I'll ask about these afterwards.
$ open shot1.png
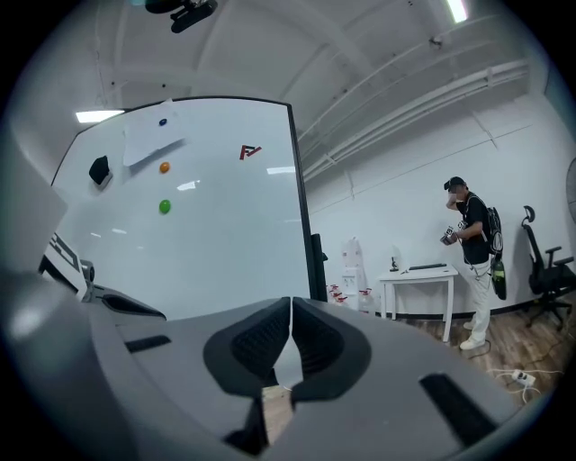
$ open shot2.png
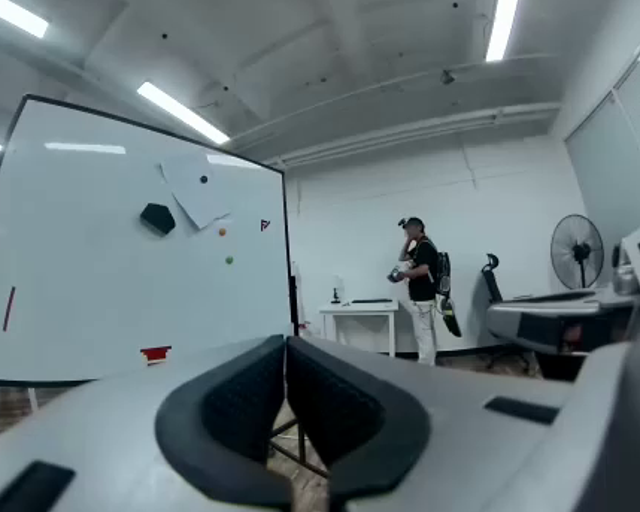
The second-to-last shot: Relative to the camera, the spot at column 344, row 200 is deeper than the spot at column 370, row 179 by 0.44 m.
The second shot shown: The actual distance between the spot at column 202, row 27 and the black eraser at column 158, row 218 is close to 2.65 m.
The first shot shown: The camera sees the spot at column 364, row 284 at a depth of 2.04 m.
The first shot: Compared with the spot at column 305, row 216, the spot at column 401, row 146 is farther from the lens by 1.32 m.
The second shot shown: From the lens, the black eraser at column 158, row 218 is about 0.64 m away.
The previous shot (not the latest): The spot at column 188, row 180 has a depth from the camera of 0.28 m.
